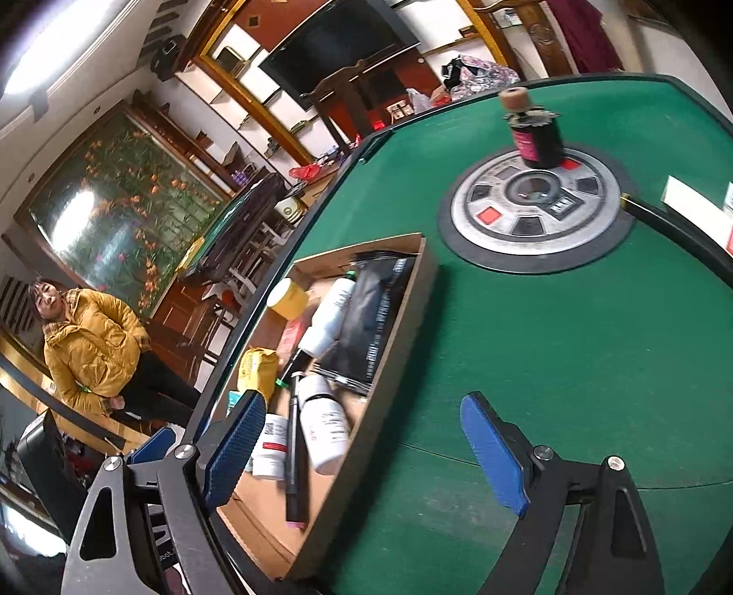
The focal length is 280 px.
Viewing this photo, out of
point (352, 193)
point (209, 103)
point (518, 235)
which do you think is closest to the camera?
point (518, 235)

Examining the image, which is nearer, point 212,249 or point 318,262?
point 318,262

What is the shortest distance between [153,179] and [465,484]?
347.5 cm

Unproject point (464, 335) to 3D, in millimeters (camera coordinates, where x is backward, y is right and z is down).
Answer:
(-200, 73, 28)

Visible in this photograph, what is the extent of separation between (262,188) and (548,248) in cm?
188.1

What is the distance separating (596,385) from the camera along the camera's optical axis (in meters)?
0.119

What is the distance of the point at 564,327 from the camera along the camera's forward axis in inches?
6.05

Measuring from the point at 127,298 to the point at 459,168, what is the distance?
2.993 m

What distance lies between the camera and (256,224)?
1716mm

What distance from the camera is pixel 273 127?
2.385m

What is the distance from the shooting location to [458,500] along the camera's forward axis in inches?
5.09

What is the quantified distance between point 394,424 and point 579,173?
0.985 feet

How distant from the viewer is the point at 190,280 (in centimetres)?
170.1

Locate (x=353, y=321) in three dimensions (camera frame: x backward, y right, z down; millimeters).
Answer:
(-216, -10, 18)

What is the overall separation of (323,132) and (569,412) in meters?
2.920

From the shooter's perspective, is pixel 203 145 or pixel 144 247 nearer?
pixel 144 247

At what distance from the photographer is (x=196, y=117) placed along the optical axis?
2.418 m

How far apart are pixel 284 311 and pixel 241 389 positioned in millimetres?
101

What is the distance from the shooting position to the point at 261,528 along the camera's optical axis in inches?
7.14

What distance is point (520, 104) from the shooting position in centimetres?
20.3

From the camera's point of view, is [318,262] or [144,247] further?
[144,247]

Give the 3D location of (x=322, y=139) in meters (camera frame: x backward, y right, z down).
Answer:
(-2.509, -0.431, -1.600)

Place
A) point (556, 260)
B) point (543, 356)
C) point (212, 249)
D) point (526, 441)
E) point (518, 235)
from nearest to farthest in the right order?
point (526, 441), point (543, 356), point (556, 260), point (518, 235), point (212, 249)
